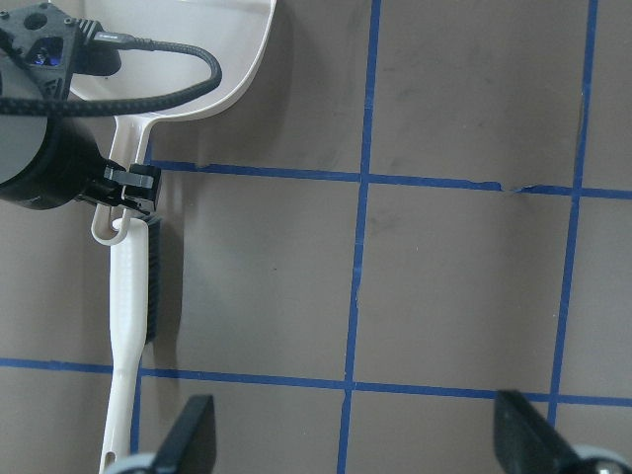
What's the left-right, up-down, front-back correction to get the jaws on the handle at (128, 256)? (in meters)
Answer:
Move the gripper 0.206 m to the left, 0.010 m up and 0.307 m forward.
